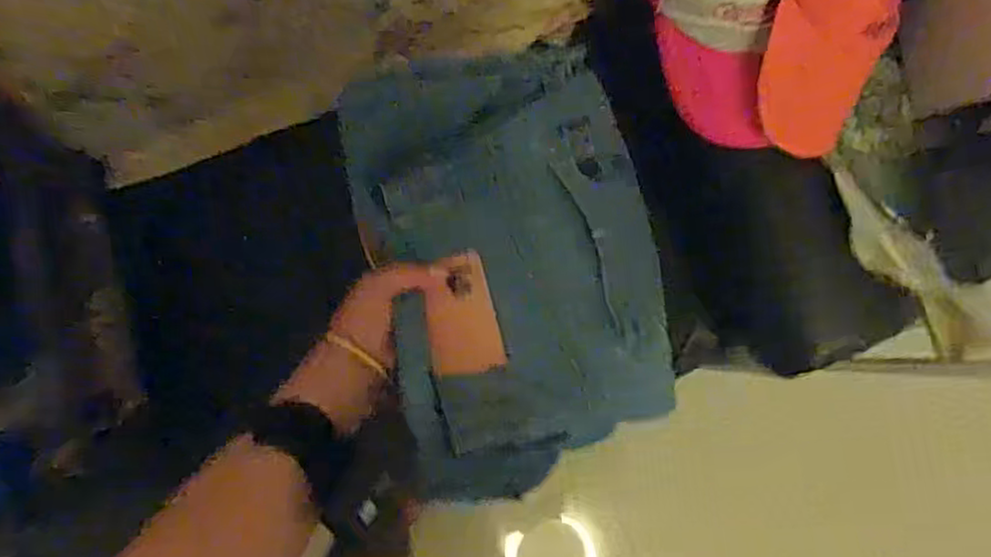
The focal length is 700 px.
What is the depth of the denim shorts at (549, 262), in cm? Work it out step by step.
Edges: (428, 60), (529, 490)
True span ≈ 31.5 cm
Span in the image = √((529 − 428)² + (490 − 60)²) = 442 px
Distance from the camera = focal length × true span / span in the image = 700 × 31.5 / 442 = 49.9 cm
